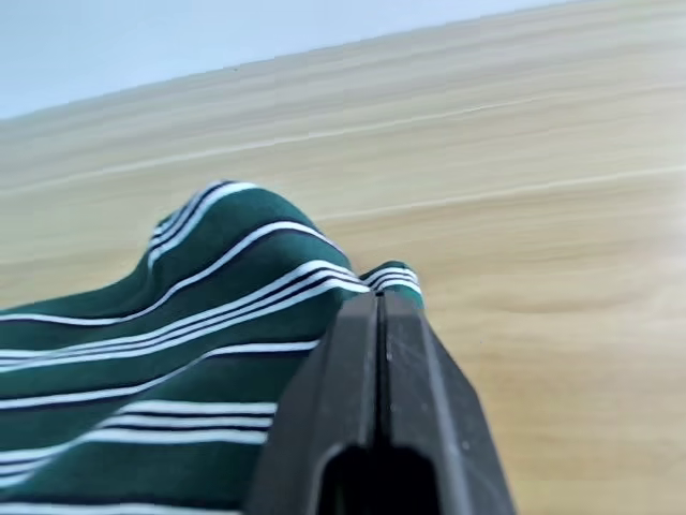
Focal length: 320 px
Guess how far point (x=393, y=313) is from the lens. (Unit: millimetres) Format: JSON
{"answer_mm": 71}
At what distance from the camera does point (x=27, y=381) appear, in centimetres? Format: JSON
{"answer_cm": 11.2}
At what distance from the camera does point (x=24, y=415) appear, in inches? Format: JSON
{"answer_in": 4.1}
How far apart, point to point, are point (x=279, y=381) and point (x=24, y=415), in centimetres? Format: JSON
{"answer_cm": 8.9}
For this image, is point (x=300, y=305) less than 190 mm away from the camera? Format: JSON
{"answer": true}
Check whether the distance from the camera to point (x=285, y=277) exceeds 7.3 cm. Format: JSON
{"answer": true}
